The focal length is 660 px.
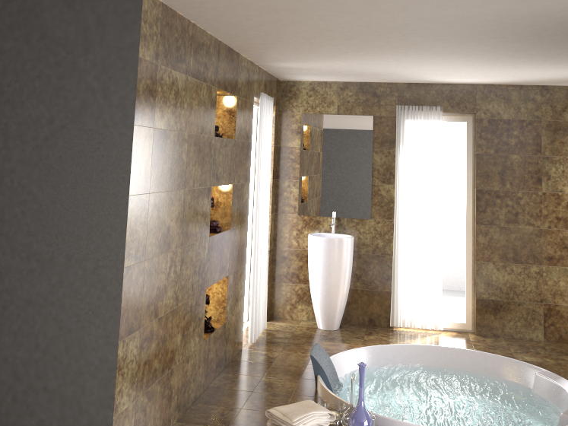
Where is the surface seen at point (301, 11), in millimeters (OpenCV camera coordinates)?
(102, -1151, 3656)

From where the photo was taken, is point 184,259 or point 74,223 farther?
point 184,259

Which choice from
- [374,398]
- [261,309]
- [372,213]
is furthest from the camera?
[372,213]

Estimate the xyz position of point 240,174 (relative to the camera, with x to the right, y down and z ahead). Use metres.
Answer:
(-0.37, -0.32, 5.61)

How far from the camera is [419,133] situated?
680 cm

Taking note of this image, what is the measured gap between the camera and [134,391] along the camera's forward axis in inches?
146

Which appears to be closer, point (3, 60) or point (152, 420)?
point (3, 60)

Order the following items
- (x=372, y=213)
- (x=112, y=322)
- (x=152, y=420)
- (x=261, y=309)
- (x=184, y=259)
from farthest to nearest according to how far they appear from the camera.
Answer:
1. (x=372, y=213)
2. (x=261, y=309)
3. (x=184, y=259)
4. (x=152, y=420)
5. (x=112, y=322)

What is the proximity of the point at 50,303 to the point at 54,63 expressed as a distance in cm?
123

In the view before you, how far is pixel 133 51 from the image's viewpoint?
3338mm

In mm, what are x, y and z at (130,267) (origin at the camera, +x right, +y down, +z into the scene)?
(-787, 268, 3499)

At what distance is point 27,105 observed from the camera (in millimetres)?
3467

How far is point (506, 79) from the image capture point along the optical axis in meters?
6.24

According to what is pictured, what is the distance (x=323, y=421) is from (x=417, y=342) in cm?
272

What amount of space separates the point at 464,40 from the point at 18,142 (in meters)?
2.90

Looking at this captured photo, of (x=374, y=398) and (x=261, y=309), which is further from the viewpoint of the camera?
(x=261, y=309)

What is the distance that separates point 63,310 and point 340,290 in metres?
3.63

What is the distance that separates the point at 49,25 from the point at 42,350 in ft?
5.48

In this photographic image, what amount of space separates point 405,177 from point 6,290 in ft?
14.2

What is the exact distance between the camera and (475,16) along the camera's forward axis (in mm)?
3617

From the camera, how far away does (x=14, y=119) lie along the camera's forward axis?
3.49 meters

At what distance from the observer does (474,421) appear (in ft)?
14.5

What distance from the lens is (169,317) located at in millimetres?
4159
